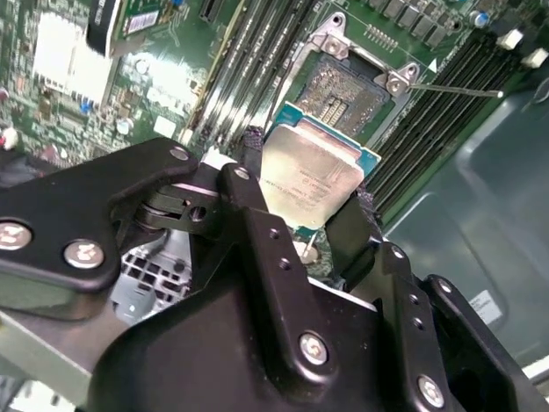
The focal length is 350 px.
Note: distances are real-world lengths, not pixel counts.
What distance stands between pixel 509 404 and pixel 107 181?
0.104 meters

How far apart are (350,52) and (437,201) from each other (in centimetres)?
11.7

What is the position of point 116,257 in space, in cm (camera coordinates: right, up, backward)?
(-2.9, -1.0, -6.4)

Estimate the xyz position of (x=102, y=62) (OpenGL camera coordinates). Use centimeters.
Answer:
(-10.7, 8.9, -21.3)

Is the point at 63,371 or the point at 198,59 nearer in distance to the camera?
the point at 63,371

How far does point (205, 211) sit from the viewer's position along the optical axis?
106 millimetres

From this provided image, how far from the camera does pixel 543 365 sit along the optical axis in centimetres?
13.2

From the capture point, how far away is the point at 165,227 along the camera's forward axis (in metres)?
0.102

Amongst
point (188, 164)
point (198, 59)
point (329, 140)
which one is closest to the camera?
point (188, 164)

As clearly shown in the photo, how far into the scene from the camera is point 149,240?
10.0 centimetres

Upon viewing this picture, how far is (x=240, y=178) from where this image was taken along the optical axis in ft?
0.355

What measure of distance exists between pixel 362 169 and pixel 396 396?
0.094 meters

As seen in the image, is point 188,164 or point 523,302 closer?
point 188,164

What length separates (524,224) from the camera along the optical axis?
17.4cm

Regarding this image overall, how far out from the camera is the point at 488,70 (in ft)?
0.686

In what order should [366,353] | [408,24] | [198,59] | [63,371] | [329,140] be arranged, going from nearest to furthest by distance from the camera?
[63,371]
[366,353]
[329,140]
[408,24]
[198,59]

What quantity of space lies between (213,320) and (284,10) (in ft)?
0.622

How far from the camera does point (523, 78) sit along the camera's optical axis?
0.213 m

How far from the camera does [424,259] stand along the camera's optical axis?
8.97 inches

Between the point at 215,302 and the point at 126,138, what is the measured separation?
21.7 centimetres

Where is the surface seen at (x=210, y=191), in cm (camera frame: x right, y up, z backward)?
(-1.9, 0.4, -10.5)

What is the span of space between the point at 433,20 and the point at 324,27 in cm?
6.2

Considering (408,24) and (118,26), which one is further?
(408,24)
